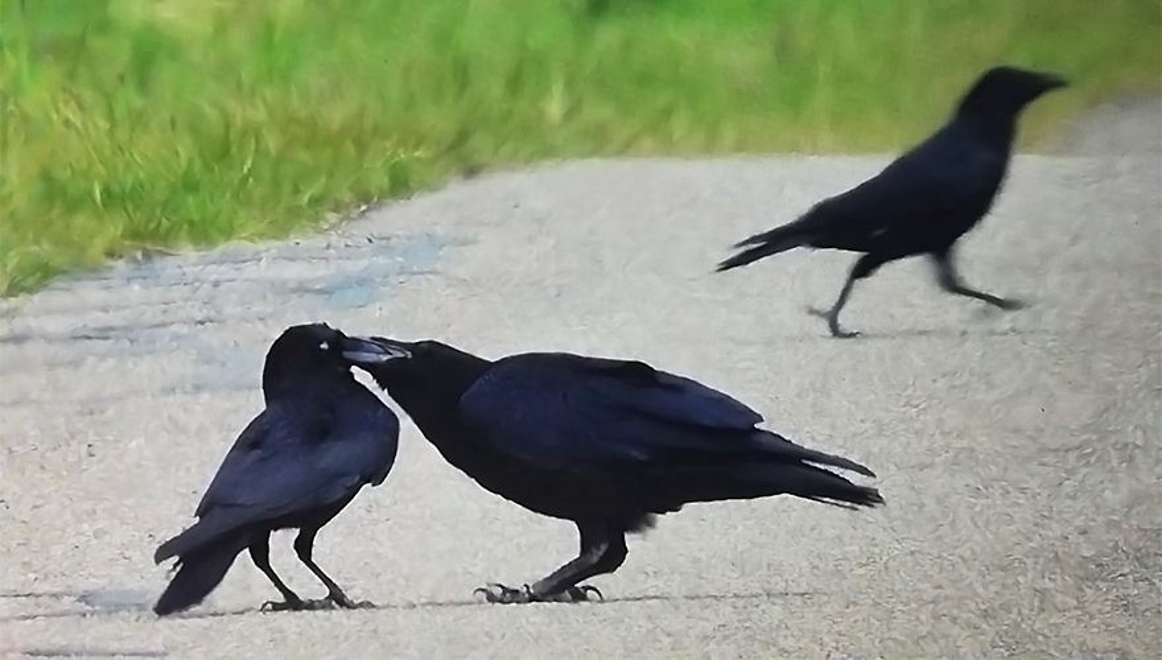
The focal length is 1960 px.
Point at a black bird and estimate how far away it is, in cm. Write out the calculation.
Location: (600, 444)
Endpoints: (366, 368), (881, 503)
Apparent span = √((881 - 366)² + (503 - 368)²) = 532 px
True span ≈ 43.0 cm
Distance = focal length × true span / apparent span = 1960 × 43.0 / 532 = 158.4 cm
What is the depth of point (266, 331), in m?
1.587
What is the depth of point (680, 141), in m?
1.601
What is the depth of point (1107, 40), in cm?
161.8
